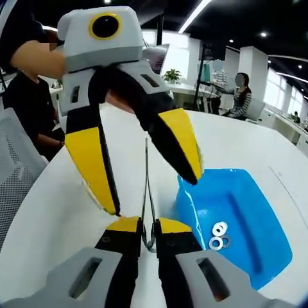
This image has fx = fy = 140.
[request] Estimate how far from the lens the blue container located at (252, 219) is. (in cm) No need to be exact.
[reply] Its depth is about 14 centimeters.
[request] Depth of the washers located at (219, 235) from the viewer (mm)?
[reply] Roughly 137 millimeters from the viewpoint.
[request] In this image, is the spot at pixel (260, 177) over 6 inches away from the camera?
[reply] yes
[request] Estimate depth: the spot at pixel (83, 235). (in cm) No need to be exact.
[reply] I'd estimate 13 centimeters.
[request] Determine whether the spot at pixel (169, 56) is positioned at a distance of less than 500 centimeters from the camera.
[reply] yes
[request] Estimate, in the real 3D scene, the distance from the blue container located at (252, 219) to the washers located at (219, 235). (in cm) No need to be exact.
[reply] Estimated: 6 centimeters.
